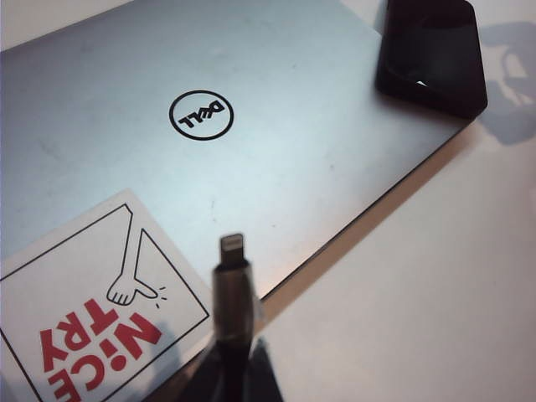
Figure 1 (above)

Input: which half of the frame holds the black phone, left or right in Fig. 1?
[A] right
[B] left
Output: A
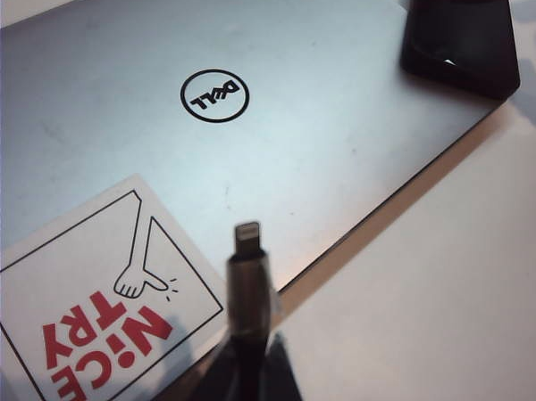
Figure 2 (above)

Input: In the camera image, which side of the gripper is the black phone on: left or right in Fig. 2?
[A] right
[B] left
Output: A
